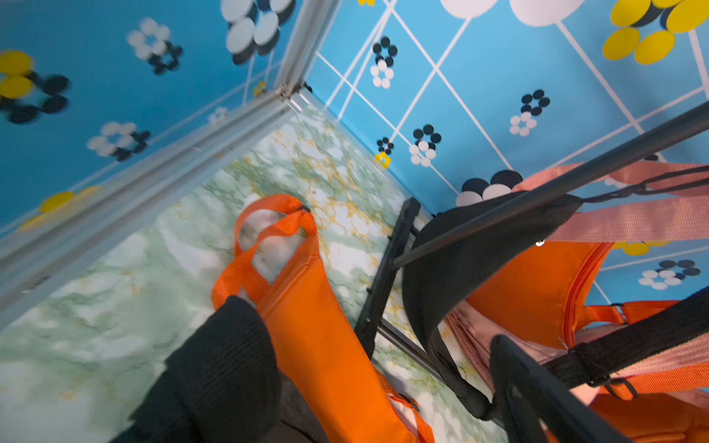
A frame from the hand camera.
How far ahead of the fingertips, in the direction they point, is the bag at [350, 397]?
0.103 m.

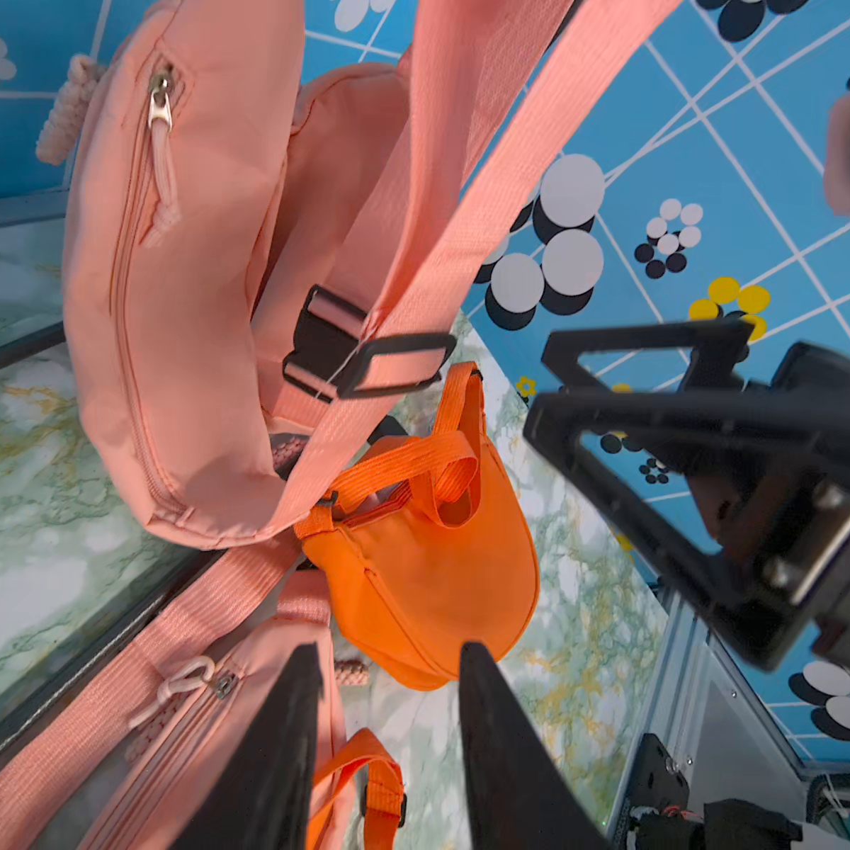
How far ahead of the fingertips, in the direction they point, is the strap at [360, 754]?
0.112 m.

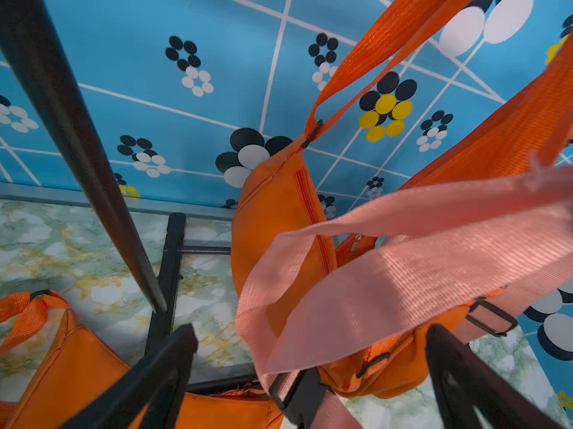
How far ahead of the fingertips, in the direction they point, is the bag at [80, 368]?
0.107 m.

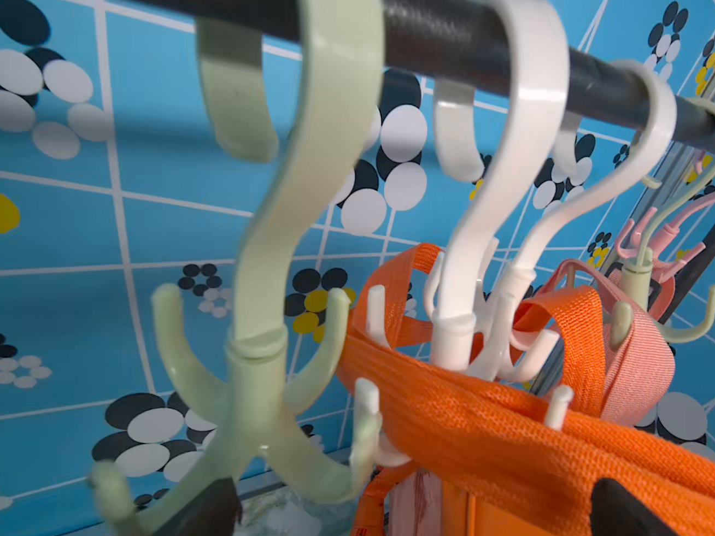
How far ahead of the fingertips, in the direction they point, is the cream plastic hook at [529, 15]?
0.034 m.

